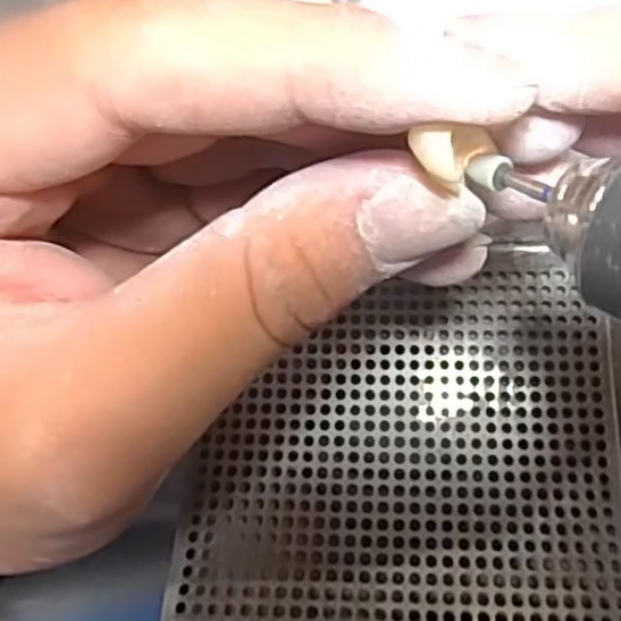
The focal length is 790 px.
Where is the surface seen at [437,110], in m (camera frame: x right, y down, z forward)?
(0.014, -0.023, 0.085)

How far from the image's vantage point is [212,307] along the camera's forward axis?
0.107 meters

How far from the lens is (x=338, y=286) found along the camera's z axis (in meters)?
0.110

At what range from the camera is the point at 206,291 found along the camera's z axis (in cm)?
10.7

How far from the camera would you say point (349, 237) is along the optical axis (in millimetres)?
107

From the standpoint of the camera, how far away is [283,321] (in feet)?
0.359

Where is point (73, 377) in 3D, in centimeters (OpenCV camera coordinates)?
(-3.0, 0.8, 10.9)

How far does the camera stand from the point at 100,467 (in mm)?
109

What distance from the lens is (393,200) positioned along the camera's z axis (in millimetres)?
104

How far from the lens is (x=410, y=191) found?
0.103 m

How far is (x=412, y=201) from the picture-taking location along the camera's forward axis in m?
0.103
